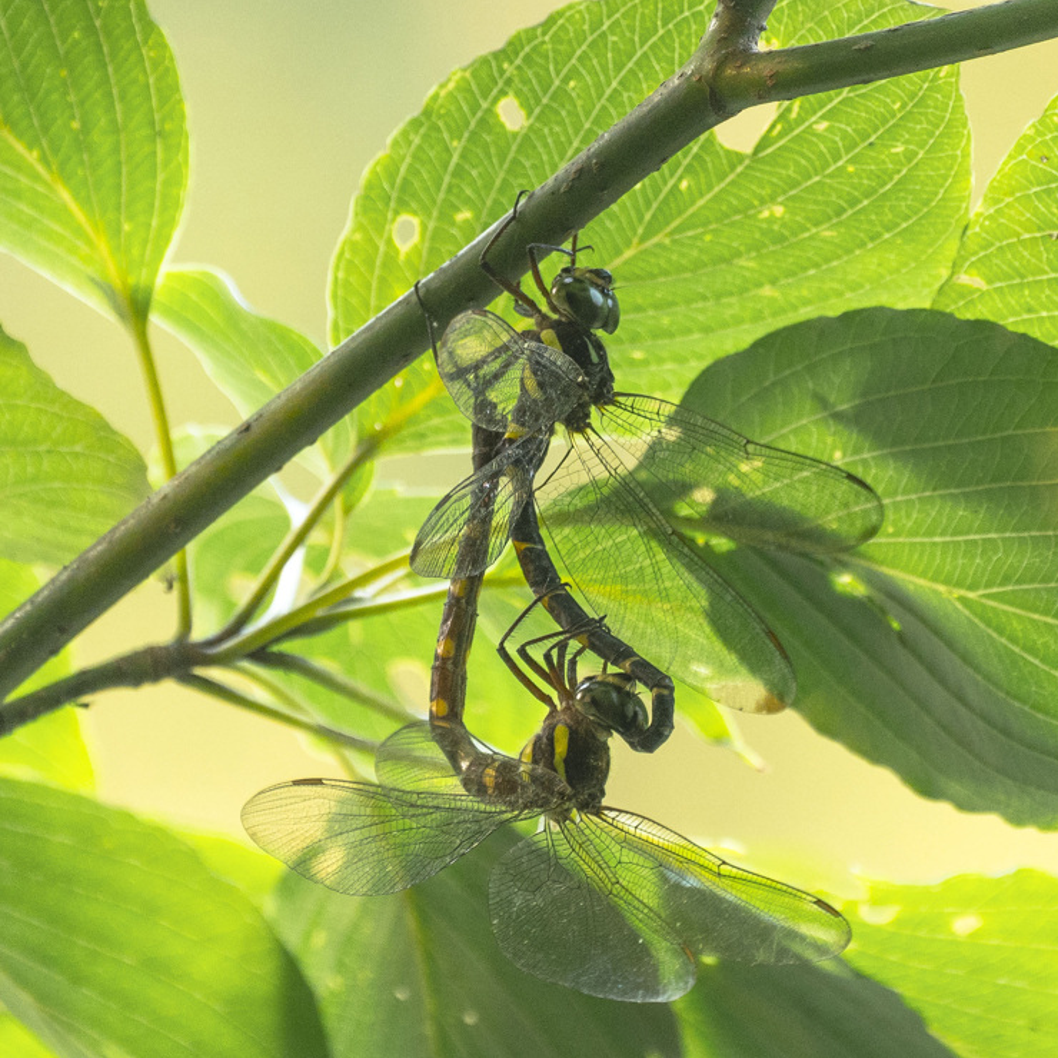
Between the green leaf at x=695, y=210 and the mating dragonfly pair at x=654, y=598, the distance is five centimetres.
Relative to the camera, the dragonfly at x=571, y=859 sits at a depth of twenty-five centimetres.
The leaf stem at x=165, y=456 has a depth from the camera of twenty-seven centimetres.
